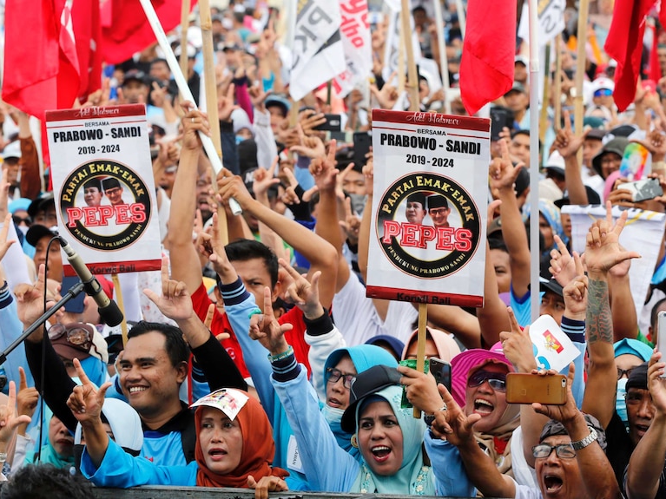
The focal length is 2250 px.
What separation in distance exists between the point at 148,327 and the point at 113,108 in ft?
5.54

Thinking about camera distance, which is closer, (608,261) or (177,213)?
(608,261)

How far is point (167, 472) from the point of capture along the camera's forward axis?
9.12m

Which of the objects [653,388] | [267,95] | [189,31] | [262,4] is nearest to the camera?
[653,388]

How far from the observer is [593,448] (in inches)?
310

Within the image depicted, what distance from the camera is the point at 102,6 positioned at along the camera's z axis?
17.0m

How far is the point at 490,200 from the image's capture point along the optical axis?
55.5ft

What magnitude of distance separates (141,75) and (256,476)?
18.3 m

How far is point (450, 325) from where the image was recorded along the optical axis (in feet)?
38.7

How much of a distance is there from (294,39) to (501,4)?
8.16 metres

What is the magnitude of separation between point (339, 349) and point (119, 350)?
7.77 ft

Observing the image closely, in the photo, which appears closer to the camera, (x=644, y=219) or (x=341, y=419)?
(x=341, y=419)

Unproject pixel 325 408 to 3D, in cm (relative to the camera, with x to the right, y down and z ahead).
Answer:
(-3, 70, 988)

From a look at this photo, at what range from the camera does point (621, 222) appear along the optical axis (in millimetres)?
9212

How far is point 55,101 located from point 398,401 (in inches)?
220

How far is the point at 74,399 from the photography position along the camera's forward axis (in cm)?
852

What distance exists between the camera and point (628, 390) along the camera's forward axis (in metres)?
9.31

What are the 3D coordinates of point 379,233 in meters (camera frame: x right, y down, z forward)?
(0.19, -0.06, 9.19)

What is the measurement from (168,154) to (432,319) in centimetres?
489

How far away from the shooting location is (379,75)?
24.8 meters

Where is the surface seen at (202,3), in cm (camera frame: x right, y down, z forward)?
(-75, -142, 1298)

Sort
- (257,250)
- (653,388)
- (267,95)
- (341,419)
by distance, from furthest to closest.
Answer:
(267,95) > (257,250) > (341,419) > (653,388)

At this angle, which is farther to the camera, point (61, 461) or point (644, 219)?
point (644, 219)
